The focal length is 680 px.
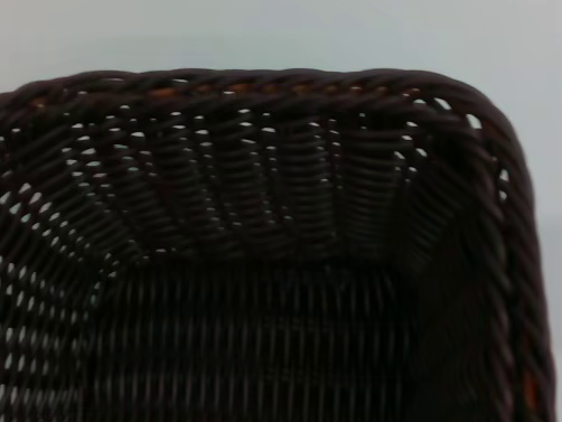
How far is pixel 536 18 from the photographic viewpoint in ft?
1.114

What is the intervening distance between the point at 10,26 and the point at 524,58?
27.4 cm

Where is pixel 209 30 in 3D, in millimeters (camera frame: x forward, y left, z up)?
(361, 38, 95)

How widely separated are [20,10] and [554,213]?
0.990 ft

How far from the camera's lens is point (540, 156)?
312 mm

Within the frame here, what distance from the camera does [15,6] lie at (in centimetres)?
38.8

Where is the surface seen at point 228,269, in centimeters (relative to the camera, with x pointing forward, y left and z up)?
(32.5, 2.5, -2.8)

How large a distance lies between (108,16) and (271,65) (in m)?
0.099

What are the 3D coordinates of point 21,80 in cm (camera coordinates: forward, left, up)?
(36.5, 13.9, 7.0)

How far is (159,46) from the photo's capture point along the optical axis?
0.361 m

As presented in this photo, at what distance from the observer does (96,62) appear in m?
0.363

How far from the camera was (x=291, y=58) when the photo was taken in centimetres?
34.9

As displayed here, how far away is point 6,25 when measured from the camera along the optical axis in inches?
15.07

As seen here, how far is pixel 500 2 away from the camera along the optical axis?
0.345 m

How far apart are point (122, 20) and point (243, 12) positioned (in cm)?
6.7

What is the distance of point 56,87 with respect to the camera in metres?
0.243

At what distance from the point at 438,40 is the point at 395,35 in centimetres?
2.1
